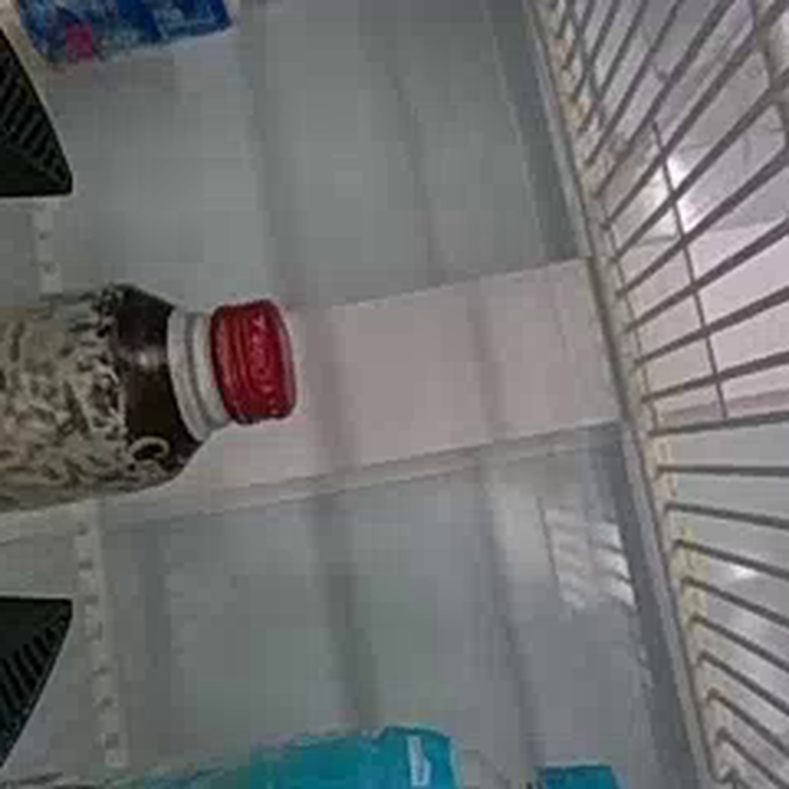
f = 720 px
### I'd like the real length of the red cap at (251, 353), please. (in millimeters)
34 millimeters

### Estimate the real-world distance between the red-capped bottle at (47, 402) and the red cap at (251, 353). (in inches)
2.3 inches

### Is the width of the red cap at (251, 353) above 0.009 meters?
yep

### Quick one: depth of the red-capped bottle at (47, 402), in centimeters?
19.8 centimeters

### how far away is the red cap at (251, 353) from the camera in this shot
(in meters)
0.209 meters

